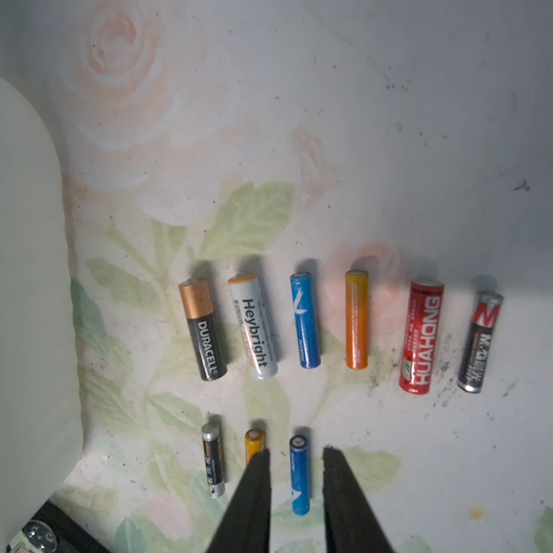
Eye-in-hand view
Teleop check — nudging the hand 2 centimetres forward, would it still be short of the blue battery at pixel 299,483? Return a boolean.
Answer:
true
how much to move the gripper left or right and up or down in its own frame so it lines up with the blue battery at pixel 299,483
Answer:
right 0.6 centimetres, then down 8.2 centimetres
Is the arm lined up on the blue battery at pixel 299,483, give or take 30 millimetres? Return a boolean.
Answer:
false
